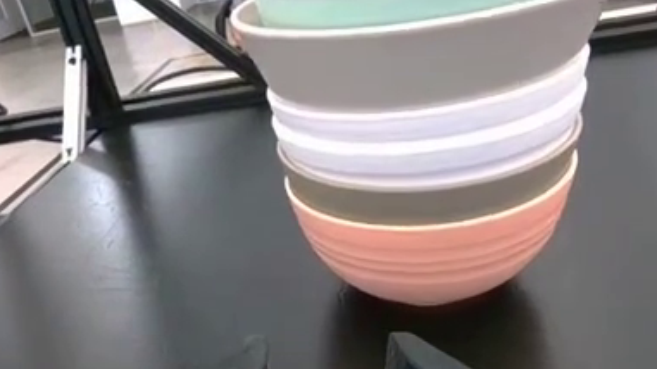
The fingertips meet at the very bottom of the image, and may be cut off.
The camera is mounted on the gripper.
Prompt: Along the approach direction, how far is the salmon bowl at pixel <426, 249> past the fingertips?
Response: 14.9 centimeters

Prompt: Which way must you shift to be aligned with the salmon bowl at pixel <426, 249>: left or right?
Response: right

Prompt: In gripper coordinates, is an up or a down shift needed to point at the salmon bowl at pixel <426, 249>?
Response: down

